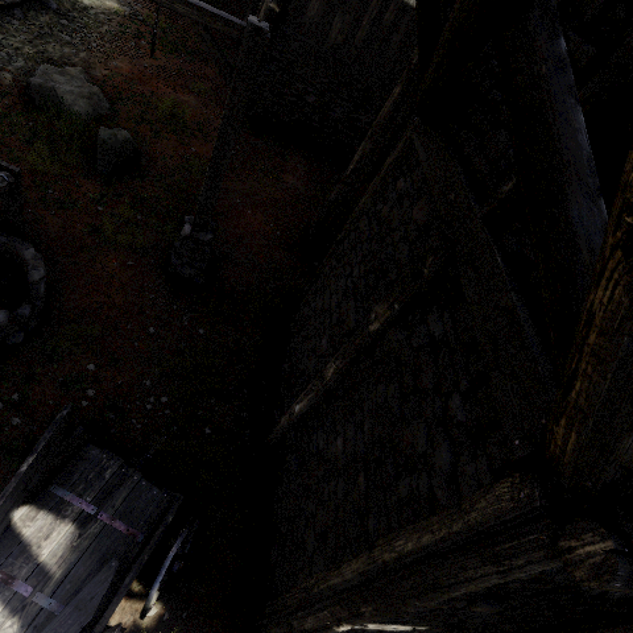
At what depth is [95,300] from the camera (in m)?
7.58

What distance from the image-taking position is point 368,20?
11.1m

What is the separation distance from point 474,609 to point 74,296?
7334 mm

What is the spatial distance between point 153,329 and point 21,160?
4.55 meters

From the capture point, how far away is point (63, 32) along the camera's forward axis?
11420mm

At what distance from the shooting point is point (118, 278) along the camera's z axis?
8.00 meters

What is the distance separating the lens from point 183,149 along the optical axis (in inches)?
427

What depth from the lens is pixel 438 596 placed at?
3.14 meters

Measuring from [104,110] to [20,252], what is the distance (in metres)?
5.40

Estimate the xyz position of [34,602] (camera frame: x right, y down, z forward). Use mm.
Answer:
(-2888, 2925, 4465)

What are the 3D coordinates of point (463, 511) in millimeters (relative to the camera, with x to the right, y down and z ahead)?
(1005, 1325, 2898)

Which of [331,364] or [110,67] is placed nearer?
[331,364]

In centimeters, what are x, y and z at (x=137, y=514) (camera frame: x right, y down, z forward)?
(-221, 246, 534)

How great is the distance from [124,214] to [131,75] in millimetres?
5653

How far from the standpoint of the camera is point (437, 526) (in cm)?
306

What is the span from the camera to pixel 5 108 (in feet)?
29.9

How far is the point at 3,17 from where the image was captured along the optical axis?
1076 centimetres

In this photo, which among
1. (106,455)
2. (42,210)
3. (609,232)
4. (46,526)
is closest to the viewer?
(609,232)

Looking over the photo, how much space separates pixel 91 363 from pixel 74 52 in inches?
364

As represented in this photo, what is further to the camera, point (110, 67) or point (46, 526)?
point (110, 67)

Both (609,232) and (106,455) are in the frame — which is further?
(106,455)

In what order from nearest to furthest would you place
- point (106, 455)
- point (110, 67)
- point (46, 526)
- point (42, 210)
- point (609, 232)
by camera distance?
point (609, 232), point (46, 526), point (106, 455), point (42, 210), point (110, 67)

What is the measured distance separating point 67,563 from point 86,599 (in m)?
0.46
